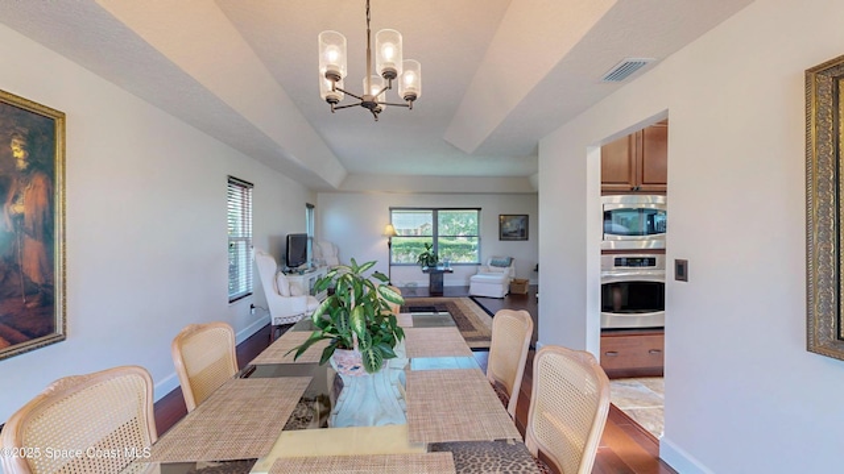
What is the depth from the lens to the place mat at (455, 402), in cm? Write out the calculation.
Edge pixels: (407, 426), (514, 421)
Real size across the view ≈ 35.7 cm
Apparent size = √((514 − 407)² + (426 − 421)²) = 107 px
Focal length ≈ 350 px
Distance from the camera = focal length × real size ÷ apparent size = 350 × 35.7 ÷ 107 = 116.8 cm
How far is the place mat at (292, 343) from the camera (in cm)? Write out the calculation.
Edge pixels: (251, 361), (320, 358)
Real size across the view ≈ 34.3 cm
Apparent size = √((320 − 251)² + (361 − 358)²) = 69 px
Distance from the camera = focal length × real size ÷ apparent size = 350 × 34.3 ÷ 69 = 174.0 cm
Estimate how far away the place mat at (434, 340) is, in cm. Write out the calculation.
Edge pixels: (405, 343), (466, 341)
Real size across the view ≈ 32.2 cm
Apparent size = √((466 − 405)² + (343 − 341)²) = 61 px
Distance from the camera = focal length × real size ÷ apparent size = 350 × 32.2 ÷ 61 = 184.8 cm
